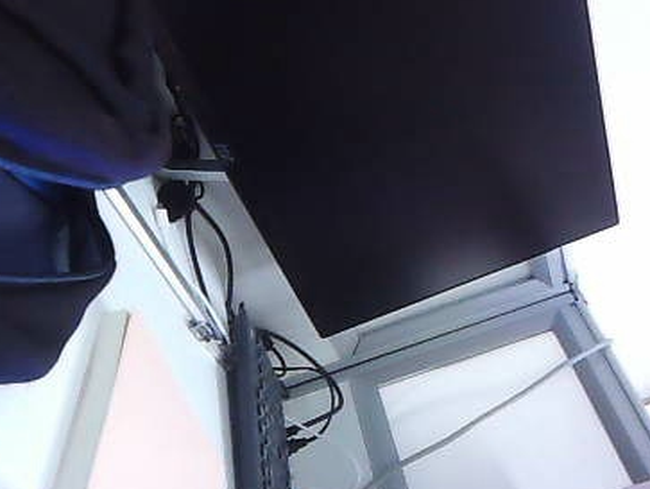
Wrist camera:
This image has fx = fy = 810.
Operator: Quick one: depth of the spot at (x=564, y=110)? Use millimeters.
Robot: 702
Operator: In this image, is the spot at (x=631, y=228) over 2000 mm away from the camera? Reply YES or NO.
Robot: NO
Operator: What's the camera depth reading for the spot at (x=579, y=378)? Use millimeters.
Robot: 971
Operator: Estimate the distance from the camera to the spot at (x=604, y=471). Use millimeters.
Robot: 899
Operator: distance camera the spot at (x=444, y=330)
Use millimeters.
Robot: 1033
